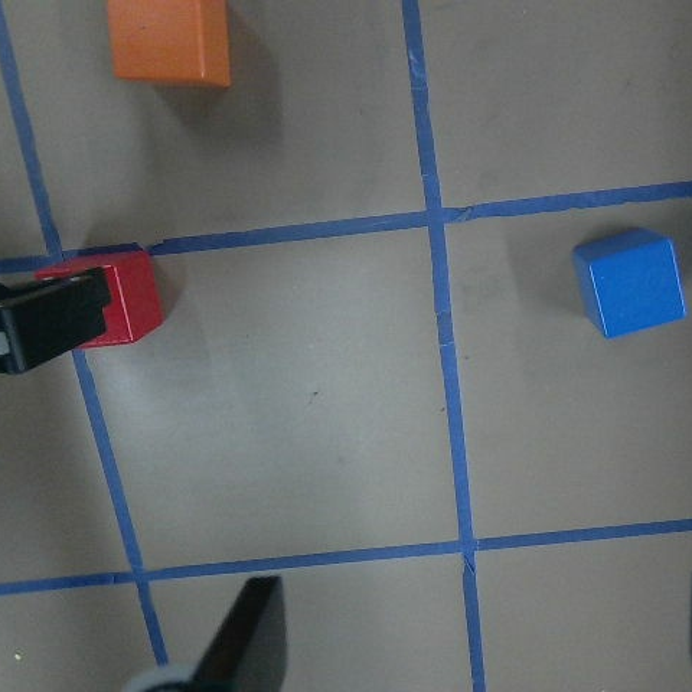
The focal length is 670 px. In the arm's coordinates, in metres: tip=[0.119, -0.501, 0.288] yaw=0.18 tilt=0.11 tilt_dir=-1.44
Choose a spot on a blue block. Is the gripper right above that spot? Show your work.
Blue block: pixel (627, 270)
Spot straight below the gripper: (454, 336)
Gap right in the picture ≈ 0.098 m
Gap up in the picture ≈ 0.047 m
Picture right, in the arm's axes = (cos(yaw), sin(yaw)) = (cos(0.18), sin(0.18)) = (0.984, 0.179)
Picture up, in the arm's axes = (-sin(yaw), cos(yaw)) = (-0.179, 0.984)
Move = gap right × picture right + gap up × picture up = 0.098 × (0.984, 0.179) + 0.047 × (-0.179, 0.984) = (0.088, 0.064) m
New position = tip + move = (0.119, -0.501) + (0.088, 0.064) = (0.207, -0.437) m
Length of the move = √(0.088² + 0.064²) = 0.109 m
Lined up (within 0.02 m)? 0.109 ≥ 0.02, so no
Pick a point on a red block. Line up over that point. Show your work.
Red block: pixel (134, 310)
Spot straight below the gripper: (454, 336)
Gap right in the picture ≈ -0.192 m
Gap up in the picture ≈ 0.029 m
Picture right, in the arm's axes = (cos(yaw), sin(yaw)) = (cos(0.18), sin(0.18)) = (0.984, 0.179)
Picture up, in the arm's axes = (-sin(yaw), cos(yaw)) = (-0.179, 0.984)
Move = gap right × picture right + gap up × picture up = -0.192 × (0.984, 0.179) + 0.029 × (-0.179, 0.984) = (-0.194, -0.006) m
New position = tip + move = (0.119, -0.501) + (-0.194, -0.006) = (-0.075, -0.507) m
Length of the move = √((-0.194)² + (-0.006)²) = 0.194 m
Lined up to begin with (within 0.02 m)? 0.194 ≥ 0.02, so no
